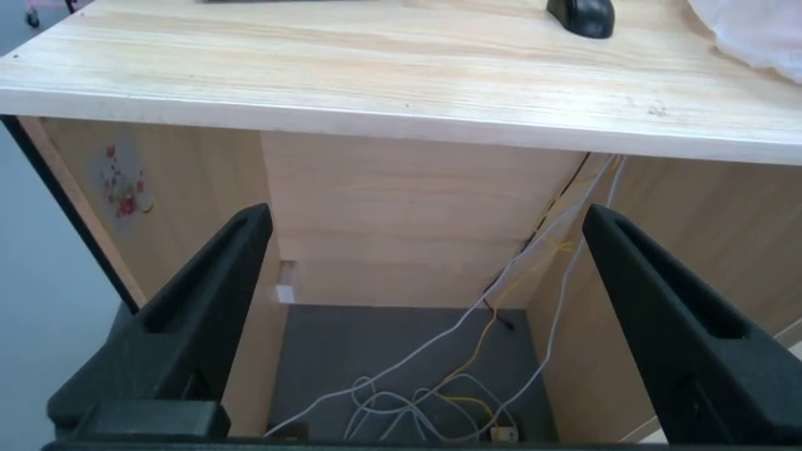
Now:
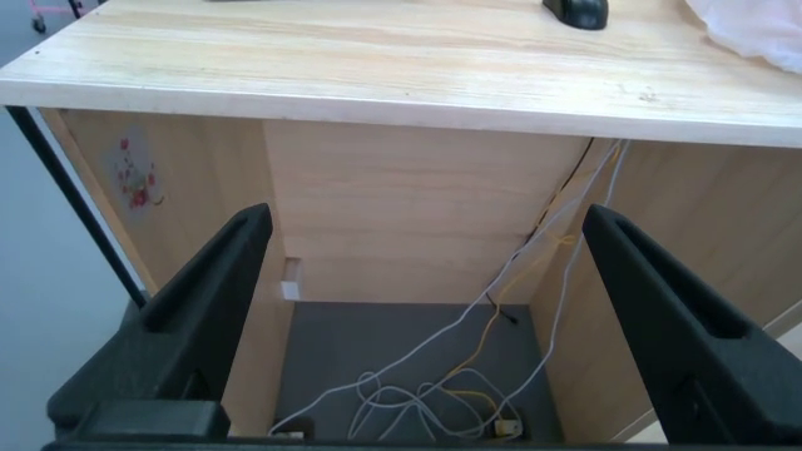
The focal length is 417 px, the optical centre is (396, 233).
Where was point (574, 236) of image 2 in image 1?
[573, 242]
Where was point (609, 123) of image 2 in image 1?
[617, 138]
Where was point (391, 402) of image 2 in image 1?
[386, 408]
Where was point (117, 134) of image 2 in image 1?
[102, 141]
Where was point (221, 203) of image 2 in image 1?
[213, 209]
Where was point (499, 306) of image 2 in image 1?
[496, 311]
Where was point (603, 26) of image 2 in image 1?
[609, 35]
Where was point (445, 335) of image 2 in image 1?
[441, 339]
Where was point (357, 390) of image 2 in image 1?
[352, 395]
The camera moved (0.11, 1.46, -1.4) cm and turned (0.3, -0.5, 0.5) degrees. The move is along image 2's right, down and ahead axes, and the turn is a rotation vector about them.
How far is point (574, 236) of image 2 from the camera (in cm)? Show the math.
Same point in image 1: (573, 242)
Lens distortion: small
Without the rotation = (573, 242) rotated by (-0.3, 0.5, -0.5) degrees = (577, 243)
Shift in y = 243 - 236 = 7 px, too small to triangulate
Estimated depth ≈ 101.1 cm
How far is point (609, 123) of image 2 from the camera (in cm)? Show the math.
Same point in image 1: (617, 138)
Lens distortion: small
Without the rotation = (617, 138) rotated by (-0.3, 0.5, -0.5) degrees = (621, 138)
Shift in y = 138 - 123 = 15 px
Pixels from centre = 138 - 233 = -95 px
Depth = (focal length * move down - pixels from centre * move ahead) / shift = (417 * 1.46 - (-95) * (-1.4)) / 15 = (608.82 - 133) / 15 = 475.82 / 15 = 31.7 cm
